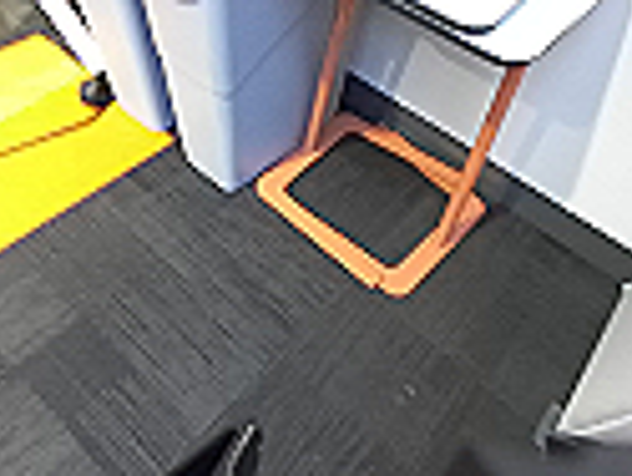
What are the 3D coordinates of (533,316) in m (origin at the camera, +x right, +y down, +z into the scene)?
(0.522, 0.189, 1.079)

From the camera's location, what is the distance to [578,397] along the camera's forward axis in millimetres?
930

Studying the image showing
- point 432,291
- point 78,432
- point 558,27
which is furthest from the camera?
point 432,291

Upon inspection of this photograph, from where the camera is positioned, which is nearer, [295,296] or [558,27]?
[558,27]

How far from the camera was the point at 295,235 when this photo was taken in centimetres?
111.7

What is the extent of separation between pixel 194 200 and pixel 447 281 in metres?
0.656

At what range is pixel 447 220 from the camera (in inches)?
42.21

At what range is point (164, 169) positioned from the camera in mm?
1178

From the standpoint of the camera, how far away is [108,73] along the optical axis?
3.920 feet

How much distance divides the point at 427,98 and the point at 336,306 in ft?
2.035

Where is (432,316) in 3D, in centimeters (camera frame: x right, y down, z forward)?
(26.9, 18.1, 104.0)

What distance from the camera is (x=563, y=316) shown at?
3.580 feet

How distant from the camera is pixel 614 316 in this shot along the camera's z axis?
1085mm

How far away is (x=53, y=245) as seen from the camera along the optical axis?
1009 mm

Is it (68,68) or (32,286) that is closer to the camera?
(32,286)

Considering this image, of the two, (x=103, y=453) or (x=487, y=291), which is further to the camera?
(x=487, y=291)

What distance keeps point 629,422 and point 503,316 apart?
14.58 inches

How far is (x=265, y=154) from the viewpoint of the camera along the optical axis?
1.165 metres

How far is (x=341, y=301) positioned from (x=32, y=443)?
0.645m

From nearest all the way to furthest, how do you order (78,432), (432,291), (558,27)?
(558,27) < (78,432) < (432,291)

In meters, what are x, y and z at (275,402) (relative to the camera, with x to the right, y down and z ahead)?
(-0.079, 0.324, 0.883)

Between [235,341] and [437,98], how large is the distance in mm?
809

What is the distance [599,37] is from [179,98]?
867mm
